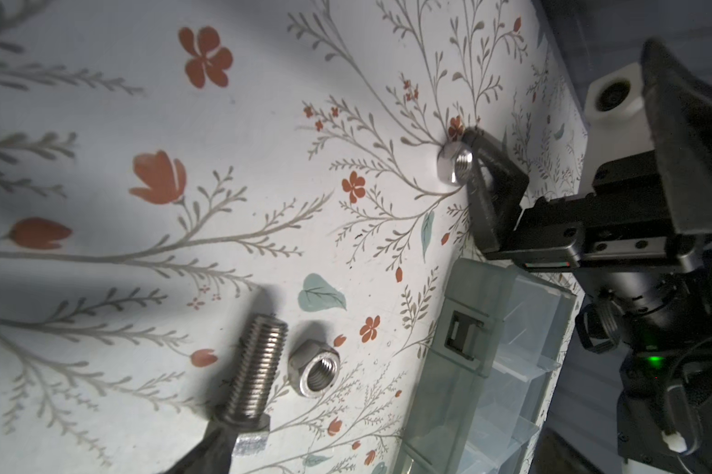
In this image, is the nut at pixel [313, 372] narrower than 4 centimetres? Yep.
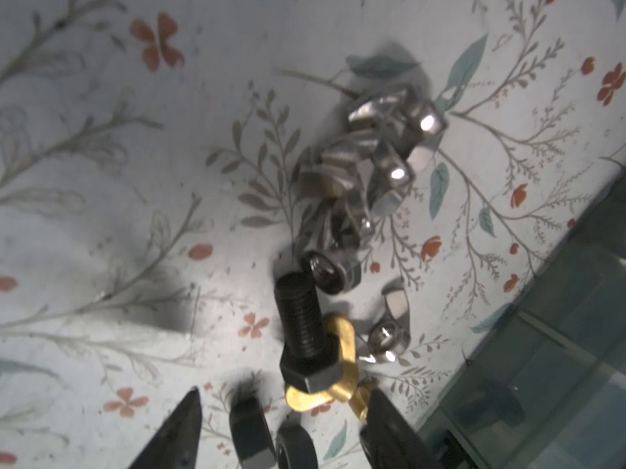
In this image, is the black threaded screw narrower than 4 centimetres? Yep.
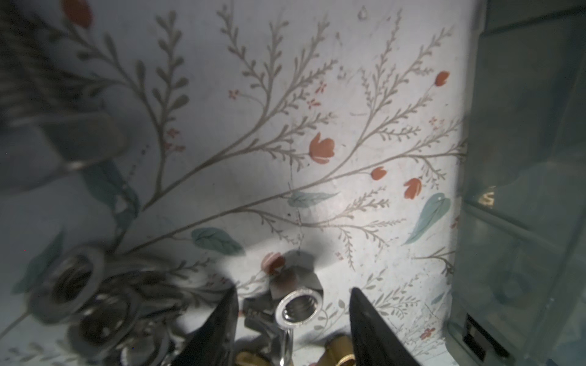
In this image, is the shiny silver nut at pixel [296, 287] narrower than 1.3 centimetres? Nope.
